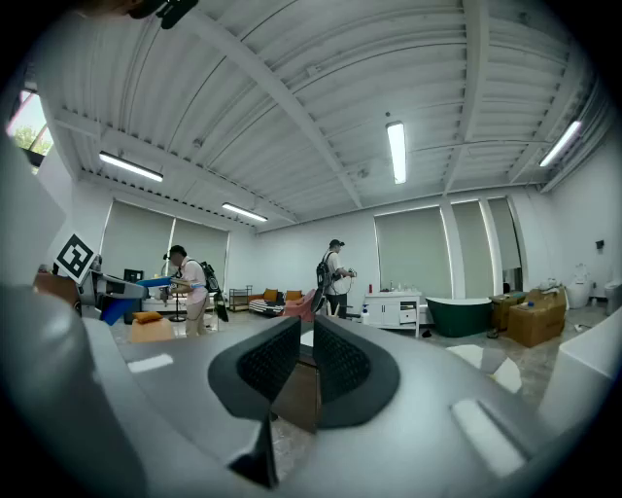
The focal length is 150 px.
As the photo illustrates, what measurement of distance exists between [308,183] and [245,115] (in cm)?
165.5

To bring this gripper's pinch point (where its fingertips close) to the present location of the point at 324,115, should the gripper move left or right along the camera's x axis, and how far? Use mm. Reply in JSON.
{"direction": "right", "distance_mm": 194}

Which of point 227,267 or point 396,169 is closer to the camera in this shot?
point 396,169

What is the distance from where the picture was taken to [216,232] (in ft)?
14.02

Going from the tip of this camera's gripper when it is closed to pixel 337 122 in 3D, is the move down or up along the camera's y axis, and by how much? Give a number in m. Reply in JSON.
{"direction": "up", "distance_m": 1.541}

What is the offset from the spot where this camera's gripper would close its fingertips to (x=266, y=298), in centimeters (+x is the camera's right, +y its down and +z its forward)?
(-126.8, 157.6, 422.5)

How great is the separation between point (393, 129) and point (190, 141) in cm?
258.4

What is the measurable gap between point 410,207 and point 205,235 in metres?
5.67

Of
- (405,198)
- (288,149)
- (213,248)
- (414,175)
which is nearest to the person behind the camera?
(288,149)

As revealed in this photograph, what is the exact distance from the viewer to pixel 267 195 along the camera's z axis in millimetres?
3172

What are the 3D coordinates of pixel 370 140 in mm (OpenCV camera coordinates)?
(867, -1451, 1689)

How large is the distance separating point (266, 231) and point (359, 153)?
159.74 inches

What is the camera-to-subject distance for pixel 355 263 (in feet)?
11.29

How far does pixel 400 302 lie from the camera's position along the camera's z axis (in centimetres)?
236.2

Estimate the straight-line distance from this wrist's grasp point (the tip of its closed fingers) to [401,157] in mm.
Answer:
2227

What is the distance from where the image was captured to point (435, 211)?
272.0 centimetres

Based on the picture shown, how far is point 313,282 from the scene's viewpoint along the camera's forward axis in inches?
153.22

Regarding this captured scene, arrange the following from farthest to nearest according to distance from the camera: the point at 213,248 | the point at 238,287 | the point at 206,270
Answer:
the point at 238,287, the point at 213,248, the point at 206,270

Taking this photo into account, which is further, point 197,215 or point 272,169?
point 197,215

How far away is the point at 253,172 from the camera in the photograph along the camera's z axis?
2.37m

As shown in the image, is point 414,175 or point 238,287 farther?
point 238,287

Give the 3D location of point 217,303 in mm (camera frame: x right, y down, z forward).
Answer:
(-1208, 778, 1708)

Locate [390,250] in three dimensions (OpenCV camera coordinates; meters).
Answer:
(1.901, 0.112, 3.140)

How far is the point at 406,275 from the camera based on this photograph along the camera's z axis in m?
2.85

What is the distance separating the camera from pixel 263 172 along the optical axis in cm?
239.5

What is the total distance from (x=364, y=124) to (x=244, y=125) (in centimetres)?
148.9

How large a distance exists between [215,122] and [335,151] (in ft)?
5.50
